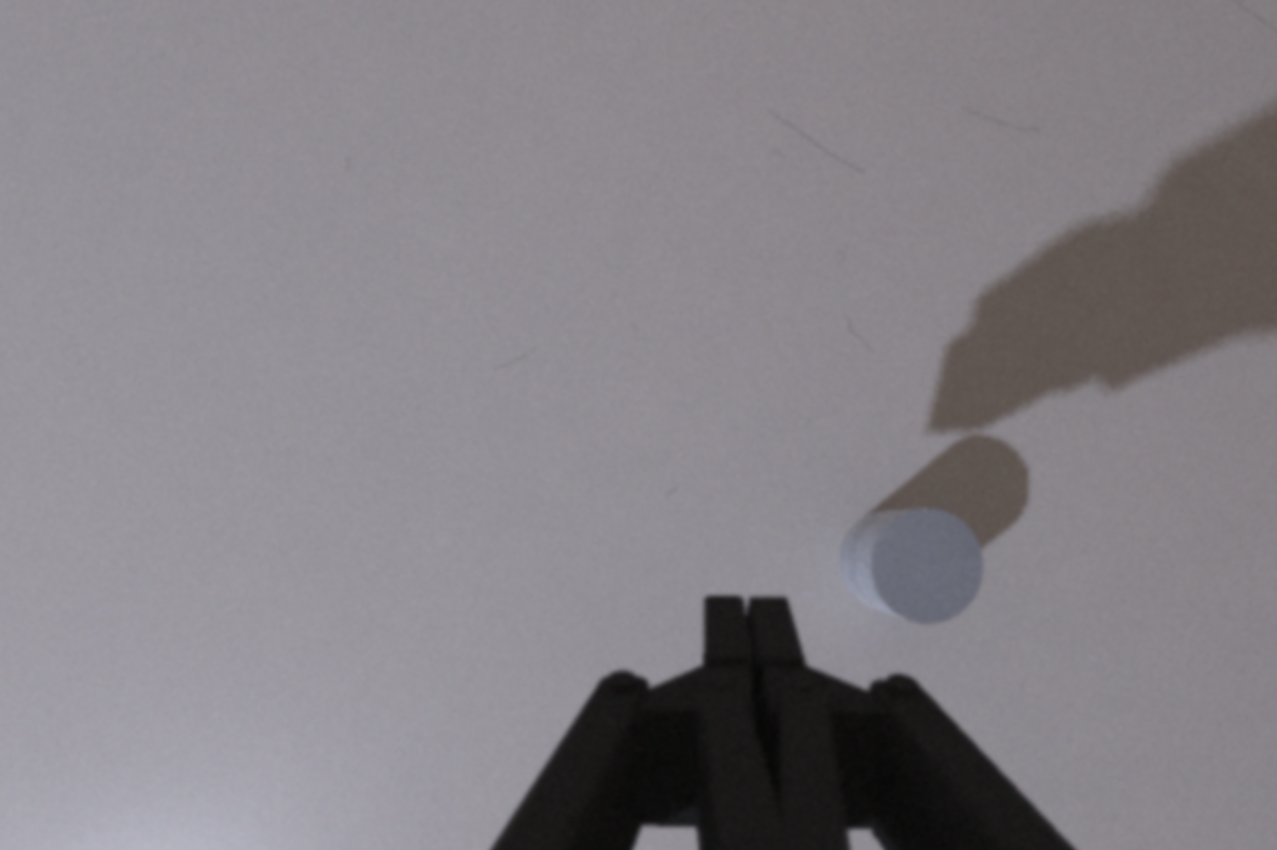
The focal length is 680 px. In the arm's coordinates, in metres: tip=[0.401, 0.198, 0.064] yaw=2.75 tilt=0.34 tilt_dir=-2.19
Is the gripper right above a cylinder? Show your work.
Cylinder: at (913, 564)
Where the gripper would land: (704, 601)
Error right in the picture ≈ 0.058 m
Error up in the picture ≈ 0.014 m
Picture right, in the arm's axes = (cos(yaw), sin(yaw)) = (cos(2.75), sin(2.75)) = (-0.924, 0.382)
Picture up, in the arm's axes = (-sin(yaw), cos(yaw)) = (-0.382, -0.924)
Move = error right × picture right + error up × picture up = 0.058 × (-0.924, 0.382) + 0.014 × (-0.382, -0.924) = (-0.059, 0.009) m
New position = tip + move = (0.401, 0.198) + (-0.059, 0.009) = (0.342, 0.207) m
Length of the move = √((-0.059)² + 0.009²) = 0.060 m
Lined up (within 0.02 m)? 0.060 ≥ 0.02, so no
